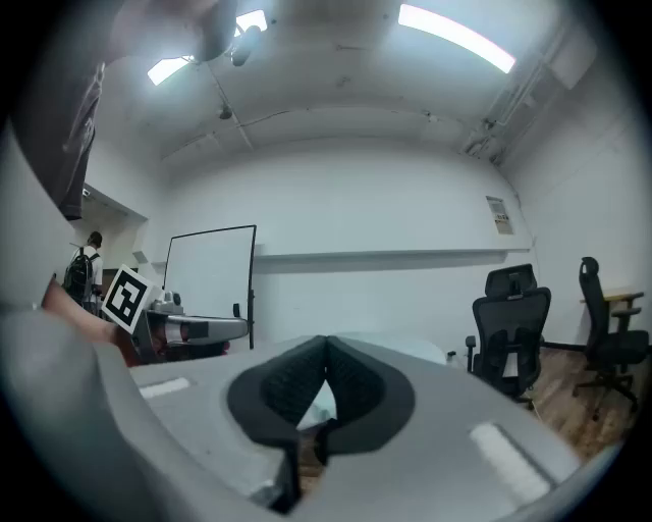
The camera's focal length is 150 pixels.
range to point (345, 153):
172 cm
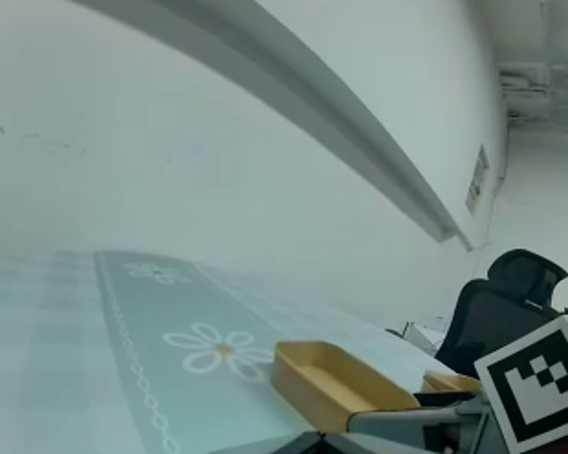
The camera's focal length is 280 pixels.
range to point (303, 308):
72 cm
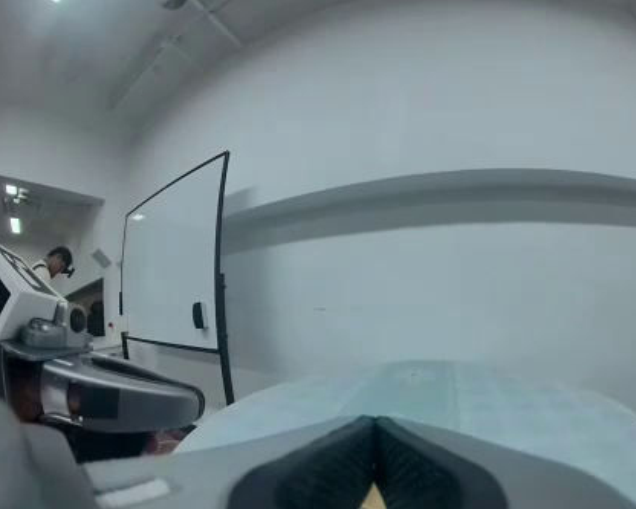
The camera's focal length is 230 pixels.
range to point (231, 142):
140 cm
